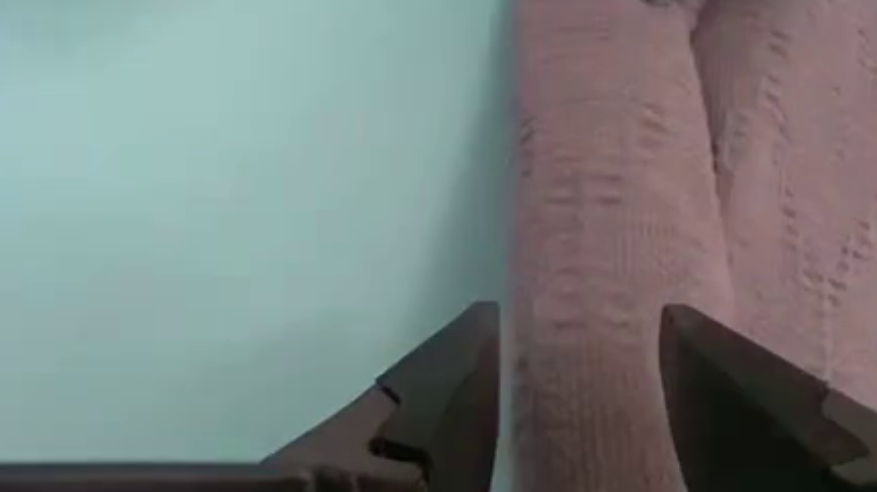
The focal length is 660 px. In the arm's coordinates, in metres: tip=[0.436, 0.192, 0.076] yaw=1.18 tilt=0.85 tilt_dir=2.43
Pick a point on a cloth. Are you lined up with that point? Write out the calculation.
Cloth: pixel (821, 167)
Going straight down, the gripper lands at: (505, 374)
Gap right in the picture ≈ 0.117 m
Gap up in the picture ≈ 0.081 m
Picture right, in the arm's axes = (cos(yaw), sin(yaw)) = (cos(1.18), sin(1.18)) = (0.381, 0.925)
Picture up, in the arm's axes = (-sin(yaw), cos(yaw)) = (-0.925, 0.381)
Move = gap right · picture right + gap up · picture up = 0.117 · (0.381, 0.925) + 0.081 · (-0.925, 0.381) = (-0.030, 0.139) m
New position = tip + move = (0.436, 0.192) + (-0.030, 0.139) = (0.406, 0.331) m
Distance to move = √((-0.030)² + 0.139²) = 0.142 m
Lined up (within 0.02 m)? 0.142 ≥ 0.02, so no
